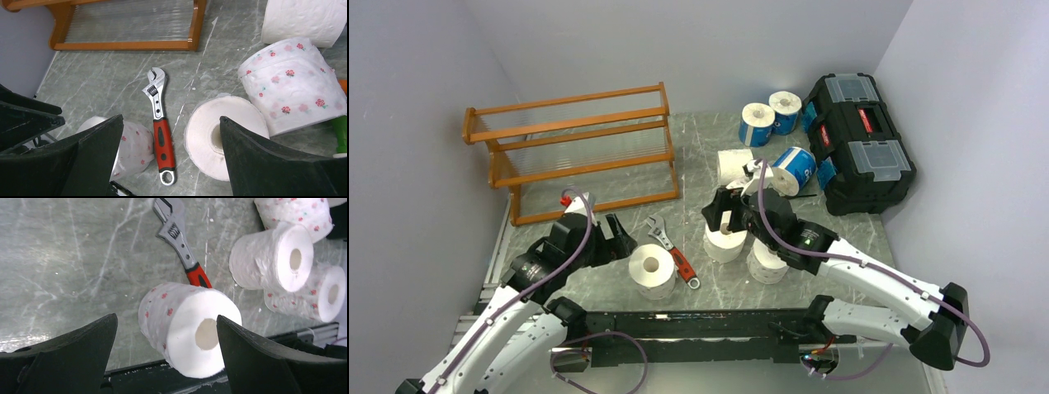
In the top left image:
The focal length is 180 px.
Test item: indicate whether the printed roll @ (295,85) is located left or right of the gripper.
Relative to the end effector, the printed roll @ (295,85) falls on the right.
How far forward, along the gripper's axis, is the printed roll @ (295,85) from the tips of the jaws (mm)?
The axial distance from the jaws to the printed roll @ (295,85) is 72 millimeters.
